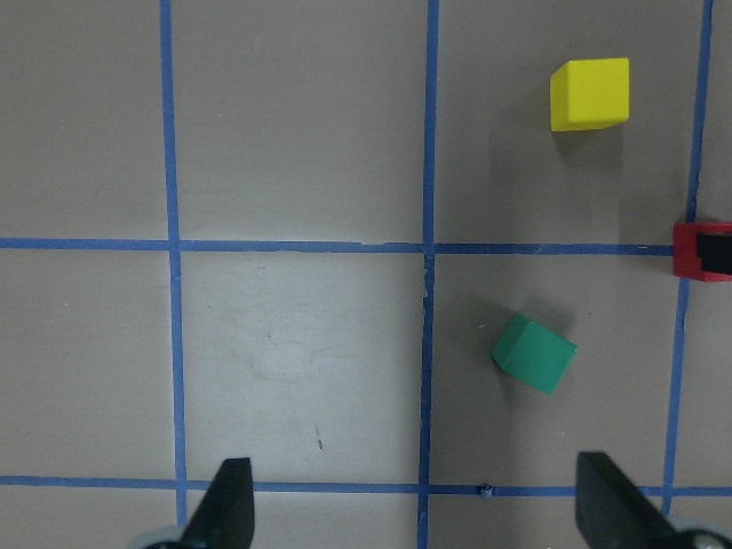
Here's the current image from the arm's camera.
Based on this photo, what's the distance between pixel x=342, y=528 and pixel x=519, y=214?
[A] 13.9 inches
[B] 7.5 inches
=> [A] 13.9 inches
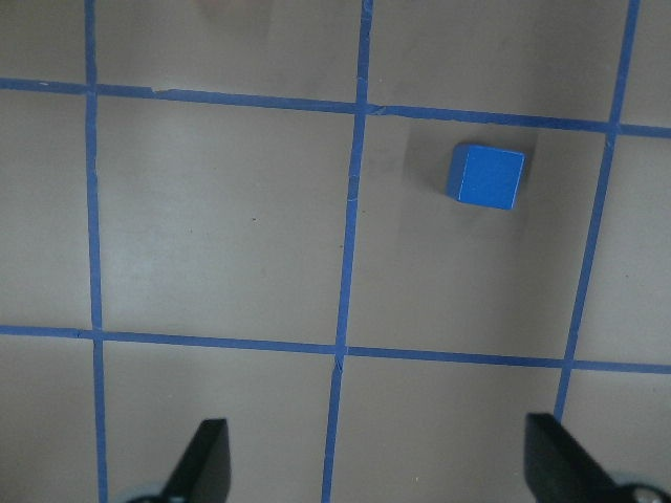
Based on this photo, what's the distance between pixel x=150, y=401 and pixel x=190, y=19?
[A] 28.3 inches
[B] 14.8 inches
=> [B] 14.8 inches
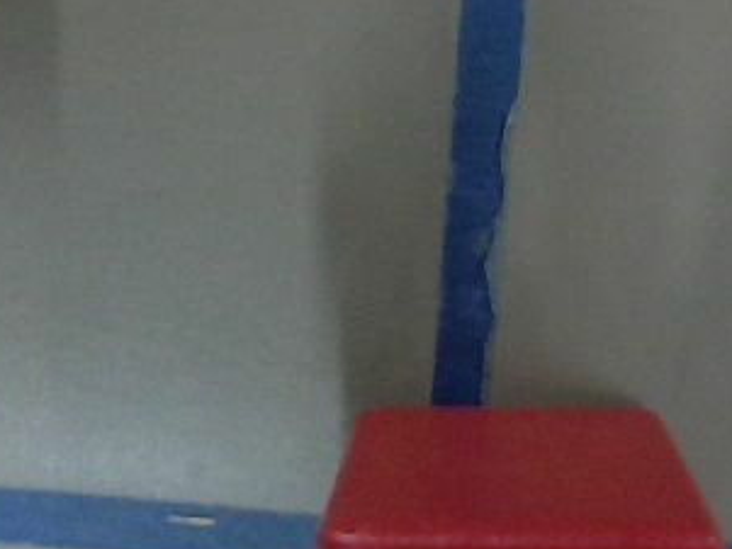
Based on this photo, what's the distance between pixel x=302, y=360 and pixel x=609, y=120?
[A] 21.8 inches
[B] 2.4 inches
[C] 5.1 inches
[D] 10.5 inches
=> [B] 2.4 inches
